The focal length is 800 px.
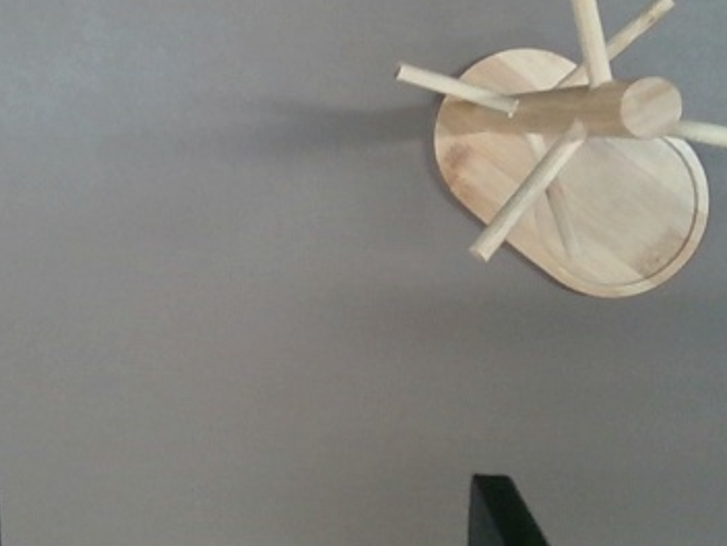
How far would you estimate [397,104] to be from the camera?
0.60 metres

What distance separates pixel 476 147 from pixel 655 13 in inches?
7.17

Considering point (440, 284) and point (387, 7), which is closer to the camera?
point (387, 7)

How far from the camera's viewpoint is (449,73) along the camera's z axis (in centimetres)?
59.6

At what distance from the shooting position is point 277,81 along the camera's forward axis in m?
0.59

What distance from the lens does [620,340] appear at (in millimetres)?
642

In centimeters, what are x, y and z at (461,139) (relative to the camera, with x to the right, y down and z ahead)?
(7.1, -9.9, 59.4)

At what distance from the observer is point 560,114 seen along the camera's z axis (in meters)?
0.39

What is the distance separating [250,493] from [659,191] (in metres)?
0.39

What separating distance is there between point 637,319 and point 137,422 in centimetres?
39.7

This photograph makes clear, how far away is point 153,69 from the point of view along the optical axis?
58.1cm

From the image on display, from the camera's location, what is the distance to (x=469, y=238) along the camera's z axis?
24.40 inches

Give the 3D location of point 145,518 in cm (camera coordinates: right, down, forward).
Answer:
(-17.6, 19.7, 64.5)

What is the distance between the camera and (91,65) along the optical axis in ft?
1.89

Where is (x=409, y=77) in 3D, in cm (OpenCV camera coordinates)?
(2.5, -10.8, 44.1)

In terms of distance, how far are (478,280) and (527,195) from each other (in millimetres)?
274

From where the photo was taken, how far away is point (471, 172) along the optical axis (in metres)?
0.60

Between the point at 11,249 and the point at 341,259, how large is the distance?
25.7cm

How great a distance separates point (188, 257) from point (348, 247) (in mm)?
122

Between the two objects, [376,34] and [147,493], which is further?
[147,493]
